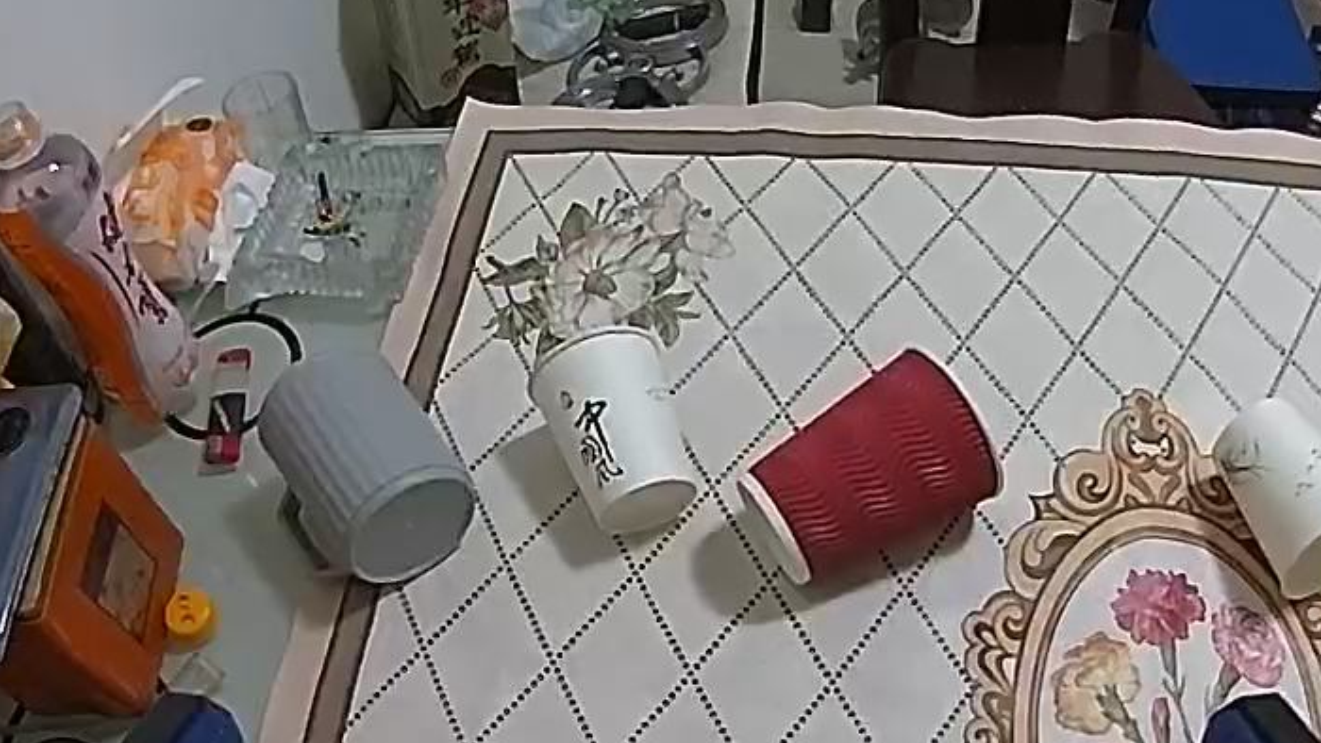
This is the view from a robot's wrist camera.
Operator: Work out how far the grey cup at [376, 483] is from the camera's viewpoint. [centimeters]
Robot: Close to 53.7 centimeters.
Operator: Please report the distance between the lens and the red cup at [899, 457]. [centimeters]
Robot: About 53.9 centimeters.
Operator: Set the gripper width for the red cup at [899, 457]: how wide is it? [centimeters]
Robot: 7.5 centimeters wide.
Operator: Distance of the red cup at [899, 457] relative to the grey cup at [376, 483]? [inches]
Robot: Close to 9.8 inches.
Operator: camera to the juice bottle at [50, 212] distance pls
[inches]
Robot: It's roughly 20.8 inches from the lens.
